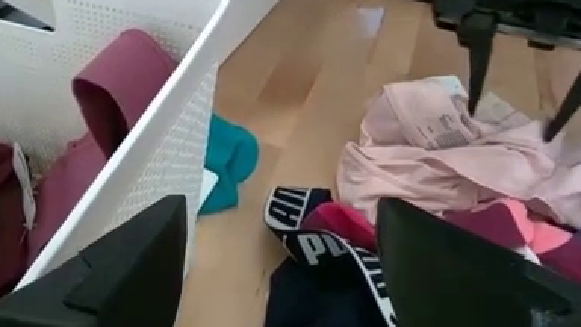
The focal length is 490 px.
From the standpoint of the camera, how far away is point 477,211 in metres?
0.374

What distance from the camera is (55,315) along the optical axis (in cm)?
5.6

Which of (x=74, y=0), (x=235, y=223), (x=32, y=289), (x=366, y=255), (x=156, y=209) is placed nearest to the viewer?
(x=32, y=289)

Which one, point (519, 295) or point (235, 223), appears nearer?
point (519, 295)

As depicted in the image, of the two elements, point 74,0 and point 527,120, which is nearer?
point 74,0

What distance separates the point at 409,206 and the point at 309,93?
1.410ft

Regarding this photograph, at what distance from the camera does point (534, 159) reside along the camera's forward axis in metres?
0.418

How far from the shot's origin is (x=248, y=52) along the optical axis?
0.560m

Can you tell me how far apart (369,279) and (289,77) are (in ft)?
0.947

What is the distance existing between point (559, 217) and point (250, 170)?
0.239 m

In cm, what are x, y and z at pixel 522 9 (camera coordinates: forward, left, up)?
(39.9, -17.8, 12.0)

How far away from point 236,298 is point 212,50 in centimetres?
20.4

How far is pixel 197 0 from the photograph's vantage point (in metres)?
0.225

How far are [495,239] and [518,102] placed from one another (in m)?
0.265

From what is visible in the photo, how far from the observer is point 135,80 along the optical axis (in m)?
0.221

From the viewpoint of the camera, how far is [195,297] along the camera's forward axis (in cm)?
34.5

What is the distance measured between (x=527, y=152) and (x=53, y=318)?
42.5 cm

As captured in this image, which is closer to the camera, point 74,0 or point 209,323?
point 74,0

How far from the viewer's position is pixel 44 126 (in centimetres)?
31.4

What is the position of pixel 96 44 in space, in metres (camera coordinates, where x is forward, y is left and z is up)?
(0.259, 0.109, 0.066)

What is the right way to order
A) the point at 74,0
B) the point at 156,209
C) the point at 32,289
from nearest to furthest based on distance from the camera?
the point at 32,289 → the point at 156,209 → the point at 74,0

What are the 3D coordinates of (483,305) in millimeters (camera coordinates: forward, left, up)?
(71, -26, -19)

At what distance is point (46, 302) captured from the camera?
0.059m
